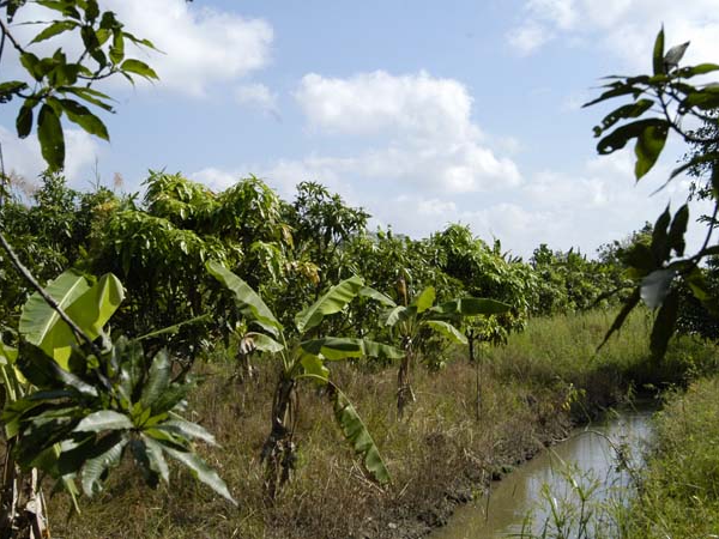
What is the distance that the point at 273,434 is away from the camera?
5.42 m

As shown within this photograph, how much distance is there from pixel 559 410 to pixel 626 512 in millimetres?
4568

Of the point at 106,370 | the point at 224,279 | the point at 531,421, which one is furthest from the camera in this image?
the point at 531,421

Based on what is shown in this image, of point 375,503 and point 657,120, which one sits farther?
point 375,503

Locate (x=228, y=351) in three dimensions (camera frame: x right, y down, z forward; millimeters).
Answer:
(-1351, 846, 7445)

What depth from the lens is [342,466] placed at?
238 inches

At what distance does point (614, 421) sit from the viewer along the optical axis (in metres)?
9.73

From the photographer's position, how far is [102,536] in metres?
4.71

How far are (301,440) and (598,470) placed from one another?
2988 mm

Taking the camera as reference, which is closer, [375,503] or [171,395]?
[171,395]

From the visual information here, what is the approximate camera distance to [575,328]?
14041 mm

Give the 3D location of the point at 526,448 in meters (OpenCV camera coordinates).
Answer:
(1.90, 2.03, 8.12)

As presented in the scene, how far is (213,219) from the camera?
6.62 m

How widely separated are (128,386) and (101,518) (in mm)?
3970

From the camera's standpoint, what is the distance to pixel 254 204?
21.8 feet

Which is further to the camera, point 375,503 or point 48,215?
point 48,215

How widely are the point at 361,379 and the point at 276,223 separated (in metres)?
2.34

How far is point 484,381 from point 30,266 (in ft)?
20.1

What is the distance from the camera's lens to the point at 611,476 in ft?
22.7

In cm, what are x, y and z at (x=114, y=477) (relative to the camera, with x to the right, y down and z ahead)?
(-184, 156, 545)

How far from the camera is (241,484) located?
546cm

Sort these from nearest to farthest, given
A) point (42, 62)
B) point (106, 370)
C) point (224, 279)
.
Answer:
point (106, 370), point (42, 62), point (224, 279)

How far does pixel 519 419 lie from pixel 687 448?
2.57 m
